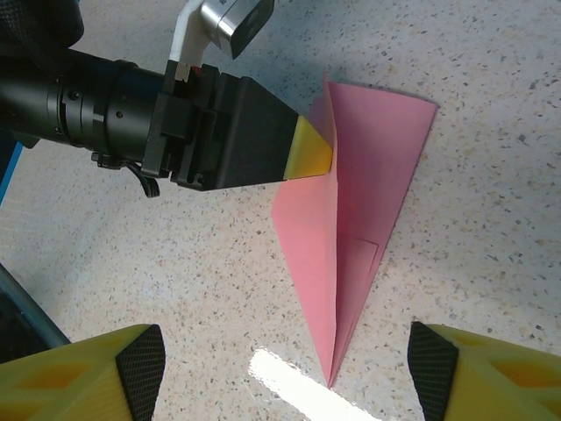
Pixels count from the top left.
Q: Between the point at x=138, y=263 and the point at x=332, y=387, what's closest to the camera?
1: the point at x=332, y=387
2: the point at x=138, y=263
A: 1: the point at x=332, y=387
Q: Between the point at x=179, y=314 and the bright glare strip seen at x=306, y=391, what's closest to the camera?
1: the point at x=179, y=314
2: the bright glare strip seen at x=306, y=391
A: 2: the bright glare strip seen at x=306, y=391
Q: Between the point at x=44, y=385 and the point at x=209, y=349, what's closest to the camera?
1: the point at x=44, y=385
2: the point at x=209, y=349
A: 1: the point at x=44, y=385
